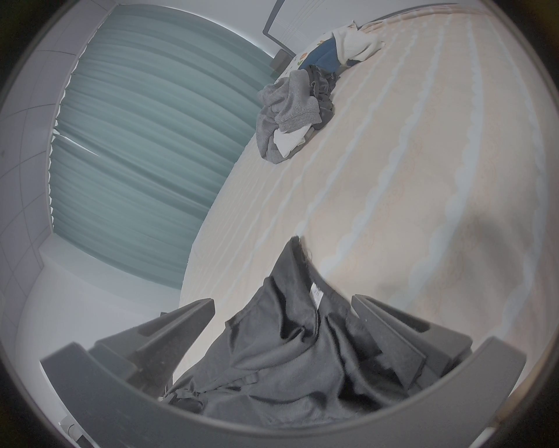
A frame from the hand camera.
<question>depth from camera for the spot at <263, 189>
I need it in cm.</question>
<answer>38.8</answer>
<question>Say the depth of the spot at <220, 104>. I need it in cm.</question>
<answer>111.0</answer>
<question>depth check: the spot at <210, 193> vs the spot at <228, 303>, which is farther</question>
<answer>spot at <210, 193></answer>
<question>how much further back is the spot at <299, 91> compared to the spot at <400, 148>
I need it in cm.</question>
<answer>11.6</answer>
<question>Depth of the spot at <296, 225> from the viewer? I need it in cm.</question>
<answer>22.2</answer>
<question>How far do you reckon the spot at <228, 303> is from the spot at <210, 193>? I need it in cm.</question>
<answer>148.2</answer>
